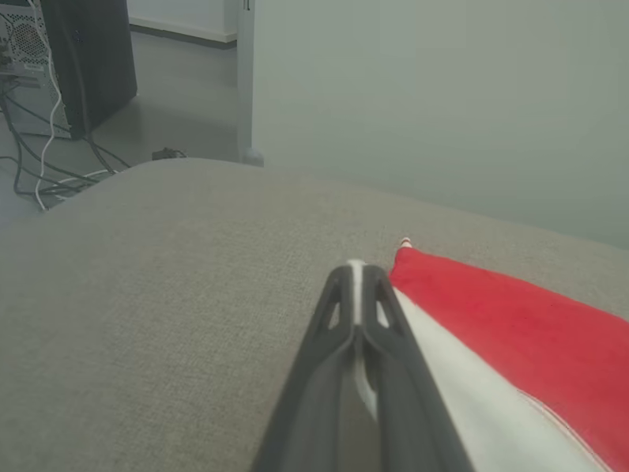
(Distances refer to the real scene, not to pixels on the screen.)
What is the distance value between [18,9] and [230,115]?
751 mm

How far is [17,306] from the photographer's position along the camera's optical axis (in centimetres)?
23.3

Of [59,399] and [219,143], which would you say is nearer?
[59,399]

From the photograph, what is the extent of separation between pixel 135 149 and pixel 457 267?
4.260 feet

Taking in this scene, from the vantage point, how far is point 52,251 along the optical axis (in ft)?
0.910

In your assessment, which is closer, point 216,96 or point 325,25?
point 325,25

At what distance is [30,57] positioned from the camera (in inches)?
43.51

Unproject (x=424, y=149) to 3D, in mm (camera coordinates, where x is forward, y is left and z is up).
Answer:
(647, -186, 147)

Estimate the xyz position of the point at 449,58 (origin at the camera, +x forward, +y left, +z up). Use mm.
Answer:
(562, -199, 264)

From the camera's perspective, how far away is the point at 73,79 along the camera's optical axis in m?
1.180

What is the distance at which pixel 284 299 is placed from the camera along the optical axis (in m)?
0.241

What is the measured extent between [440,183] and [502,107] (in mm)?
159

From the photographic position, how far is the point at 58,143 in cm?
125.7

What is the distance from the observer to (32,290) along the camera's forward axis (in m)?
0.244

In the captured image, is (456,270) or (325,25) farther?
(325,25)

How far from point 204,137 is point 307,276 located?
1330 mm

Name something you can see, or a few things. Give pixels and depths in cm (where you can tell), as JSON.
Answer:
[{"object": "computer box", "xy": [65, 34]}, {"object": "garment", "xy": [610, 375], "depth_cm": 18.8}]

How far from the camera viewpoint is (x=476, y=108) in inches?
23.11
